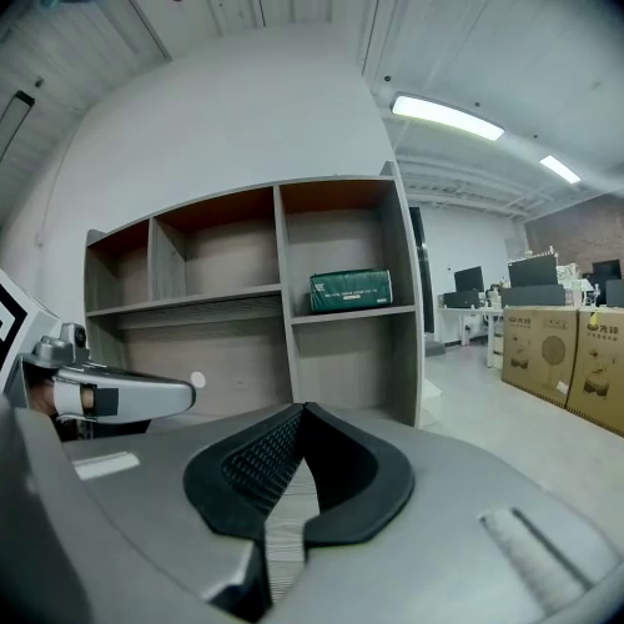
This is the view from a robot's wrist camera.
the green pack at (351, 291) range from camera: 0.358 m
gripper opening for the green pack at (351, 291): 0.076 m
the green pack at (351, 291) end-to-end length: 0.165 m
